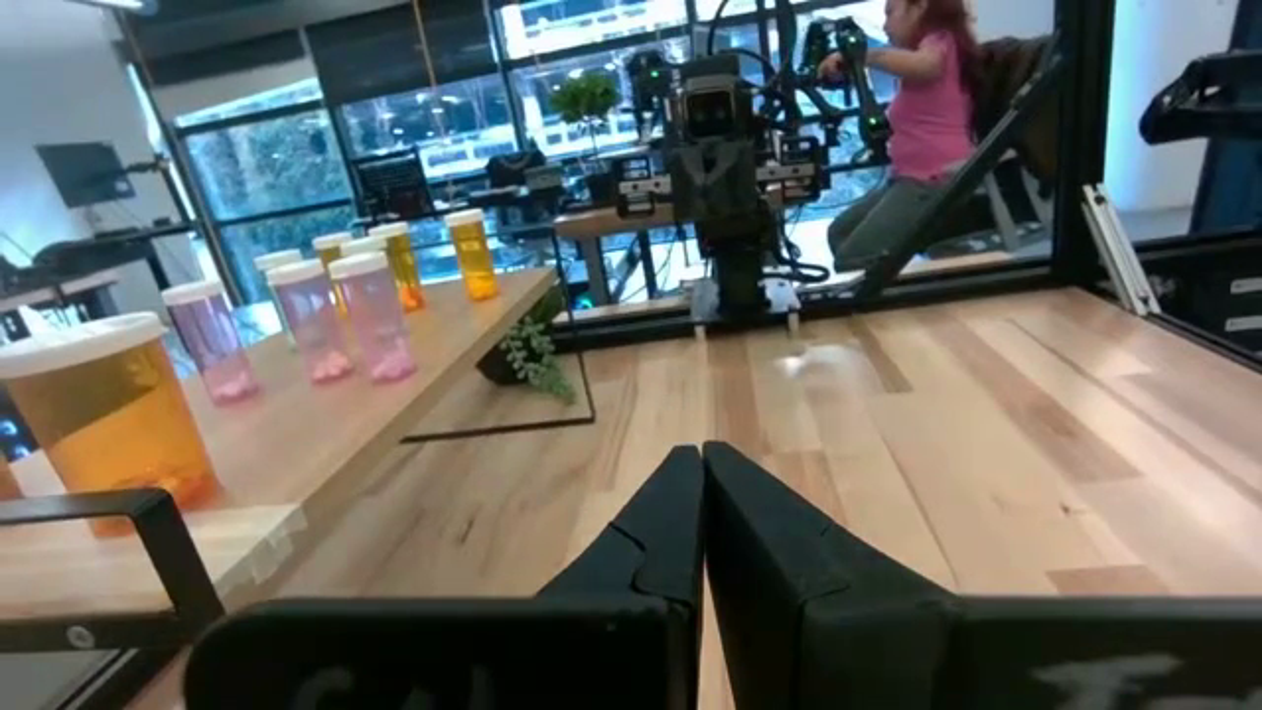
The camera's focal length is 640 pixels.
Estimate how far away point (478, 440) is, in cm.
59.0
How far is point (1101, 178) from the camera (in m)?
0.653
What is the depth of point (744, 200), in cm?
53.9
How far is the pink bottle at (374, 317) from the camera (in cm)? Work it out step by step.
Real size: about 2.5 cm
Opposite edges: (352, 324), (401, 310)
Size in pixels = sqrt((401 - 352)^2 + (324 - 310)^2) = 51 px
Depth = focal length * real size / size in pixels = 640 * 2.5 / 51 = 31.4 cm
